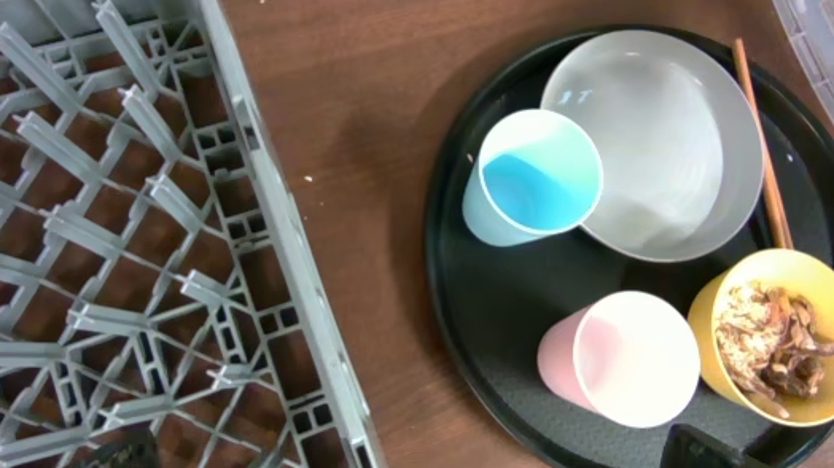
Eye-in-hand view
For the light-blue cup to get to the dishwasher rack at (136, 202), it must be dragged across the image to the left.
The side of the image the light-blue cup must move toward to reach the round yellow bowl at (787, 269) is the right.
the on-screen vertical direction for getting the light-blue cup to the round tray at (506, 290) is down
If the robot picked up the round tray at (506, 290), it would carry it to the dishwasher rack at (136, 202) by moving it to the left in the frame.
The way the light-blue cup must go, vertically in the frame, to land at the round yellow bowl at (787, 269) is down.
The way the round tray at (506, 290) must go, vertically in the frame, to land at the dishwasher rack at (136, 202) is up.
